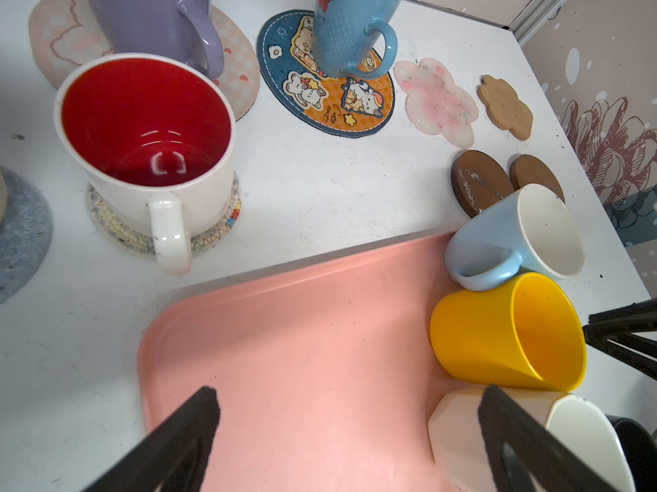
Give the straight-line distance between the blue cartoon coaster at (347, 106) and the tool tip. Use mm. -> Approximately 315 mm.
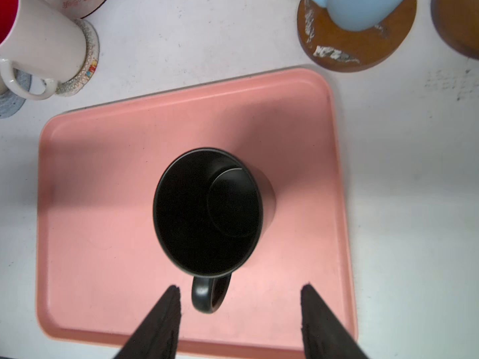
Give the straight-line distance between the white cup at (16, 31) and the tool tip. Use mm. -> Approximately 325 mm.
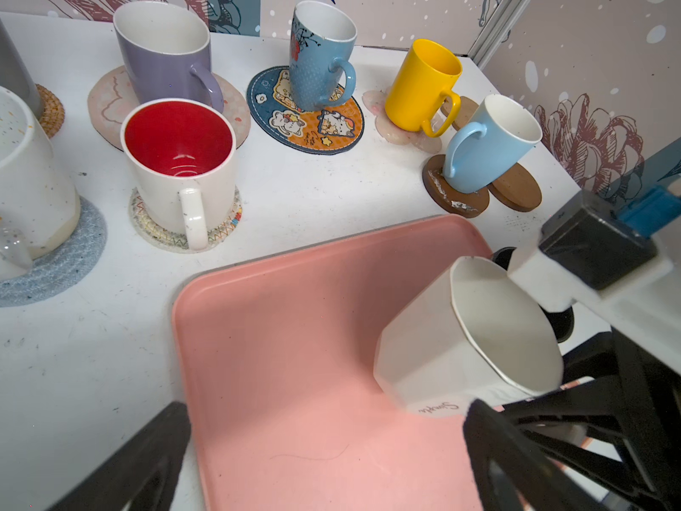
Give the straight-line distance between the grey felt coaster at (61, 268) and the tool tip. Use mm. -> Approximately 261 mm.
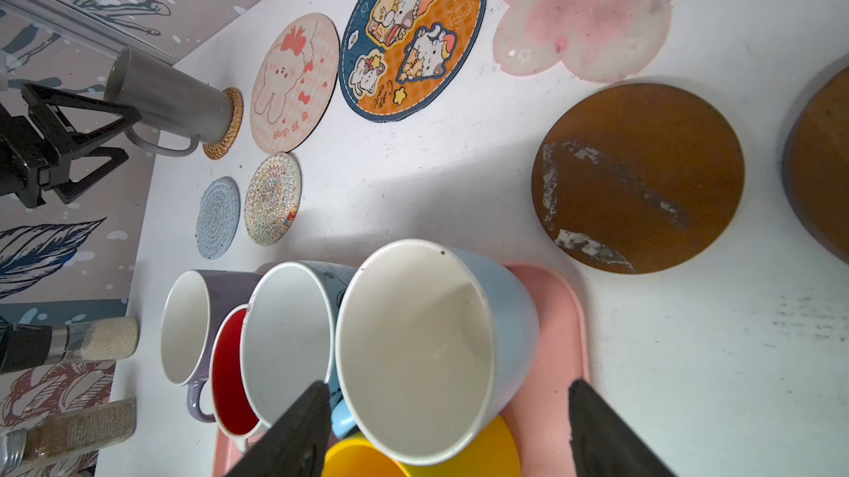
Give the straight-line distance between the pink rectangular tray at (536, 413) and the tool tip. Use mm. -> Approximately 134 mm.
